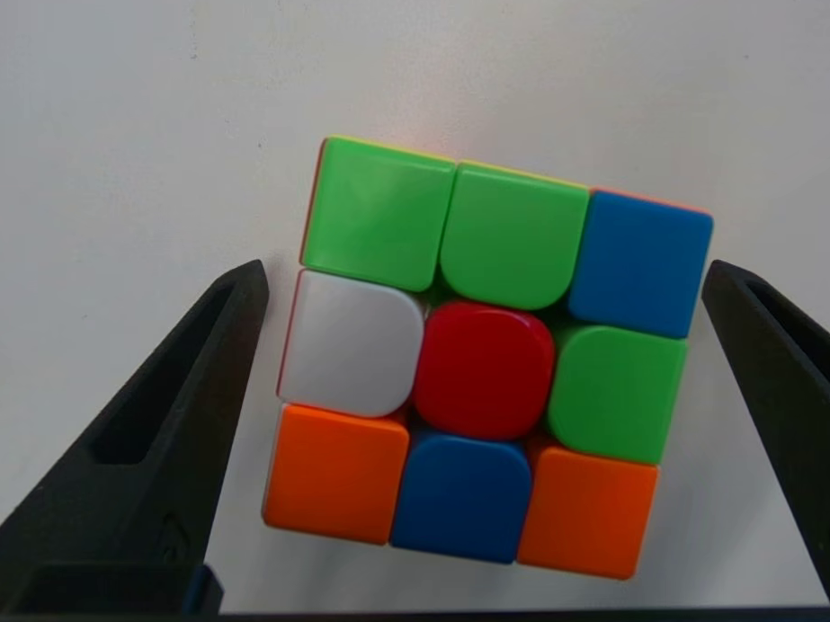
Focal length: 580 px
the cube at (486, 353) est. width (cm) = 1.9
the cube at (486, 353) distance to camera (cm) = 8.1
